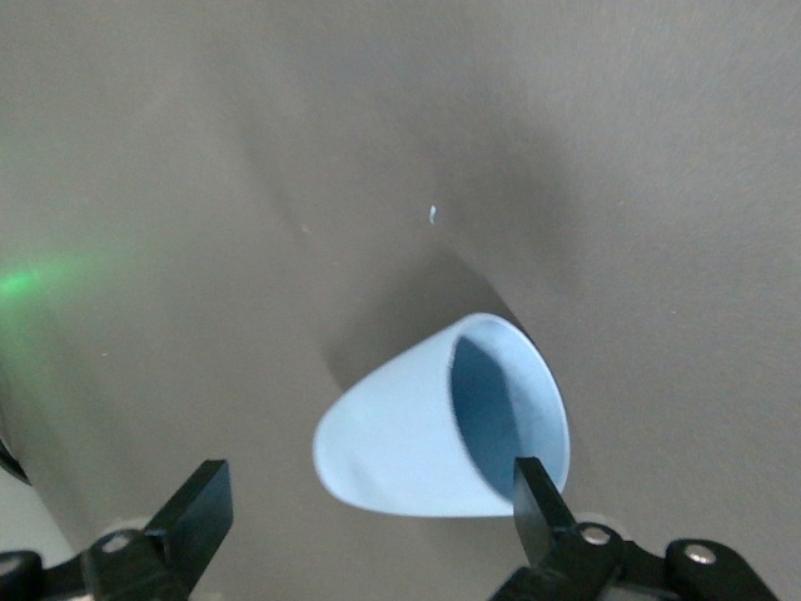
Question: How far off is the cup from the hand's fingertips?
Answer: approx. 2.7 cm

